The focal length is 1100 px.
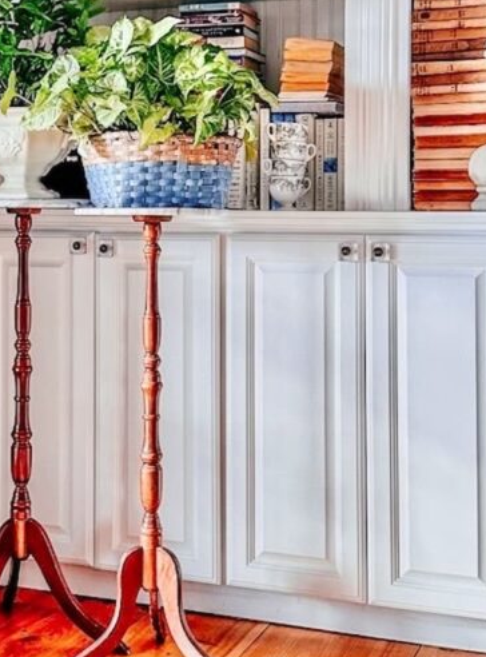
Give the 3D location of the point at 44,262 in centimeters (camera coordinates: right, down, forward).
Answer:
(-47, -16, 264)

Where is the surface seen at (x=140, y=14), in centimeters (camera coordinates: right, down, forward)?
(-27, -83, 286)

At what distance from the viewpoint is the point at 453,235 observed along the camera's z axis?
7.44ft

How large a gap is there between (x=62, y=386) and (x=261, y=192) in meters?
0.66

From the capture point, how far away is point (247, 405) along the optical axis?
248cm

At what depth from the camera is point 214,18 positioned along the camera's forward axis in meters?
2.64

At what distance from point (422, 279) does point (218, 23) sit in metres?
0.85

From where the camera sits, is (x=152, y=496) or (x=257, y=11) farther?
(x=257, y=11)

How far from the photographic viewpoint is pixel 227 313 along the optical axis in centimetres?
248

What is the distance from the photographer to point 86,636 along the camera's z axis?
2.50 meters

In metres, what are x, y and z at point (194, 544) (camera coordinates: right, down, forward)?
(-0.11, 0.49, 2.56)

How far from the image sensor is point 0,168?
2.37 metres

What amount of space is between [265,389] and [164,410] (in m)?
0.25

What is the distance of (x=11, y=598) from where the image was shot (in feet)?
8.70

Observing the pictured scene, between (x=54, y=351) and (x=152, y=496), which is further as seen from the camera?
(x=54, y=351)

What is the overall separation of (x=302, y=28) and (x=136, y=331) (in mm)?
878

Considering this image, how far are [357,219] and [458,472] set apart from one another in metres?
0.57

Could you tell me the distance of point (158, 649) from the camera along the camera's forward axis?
2417mm

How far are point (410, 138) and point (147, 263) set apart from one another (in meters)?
0.68

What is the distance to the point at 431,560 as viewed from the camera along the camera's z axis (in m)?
2.37
